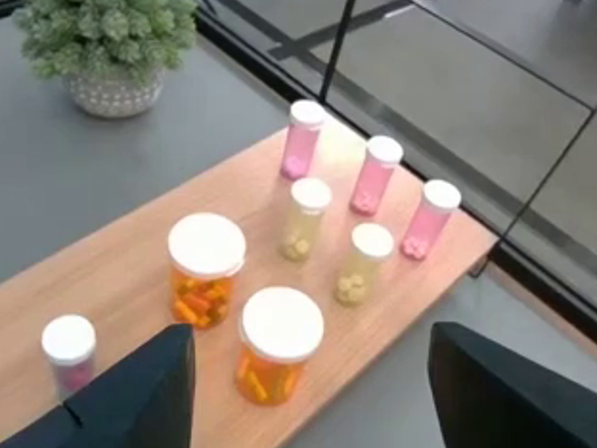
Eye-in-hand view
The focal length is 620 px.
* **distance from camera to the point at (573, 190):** 1.991 m
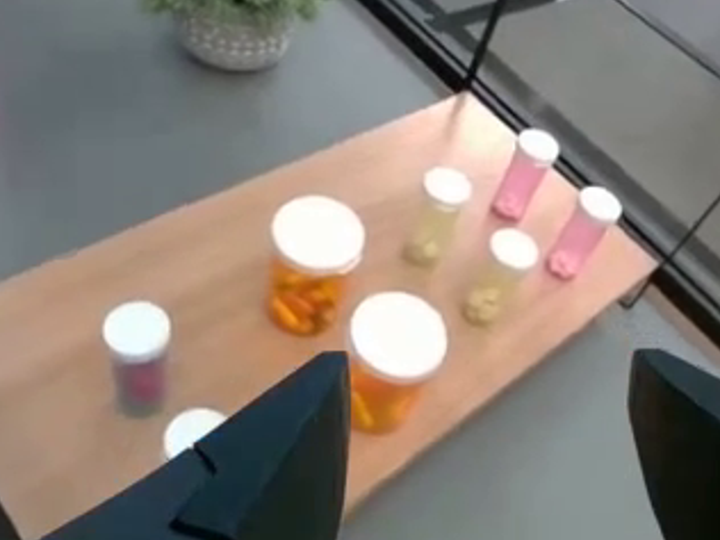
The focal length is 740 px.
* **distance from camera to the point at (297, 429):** 0.081 m
